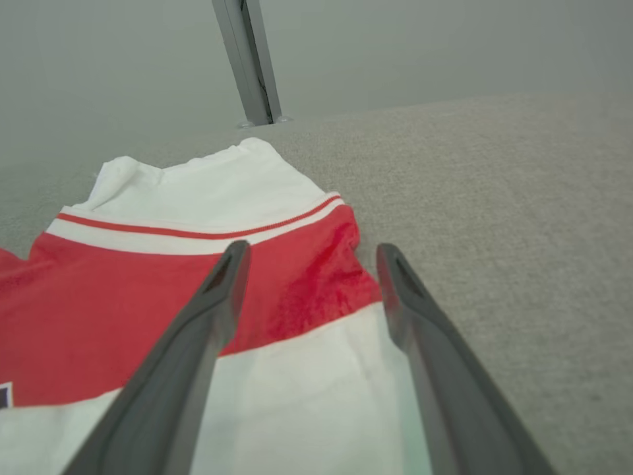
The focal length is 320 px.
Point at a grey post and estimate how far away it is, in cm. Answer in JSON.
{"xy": [245, 60], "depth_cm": 50.7}
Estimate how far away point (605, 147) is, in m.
0.188
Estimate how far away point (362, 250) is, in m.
0.151
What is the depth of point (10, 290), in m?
0.149
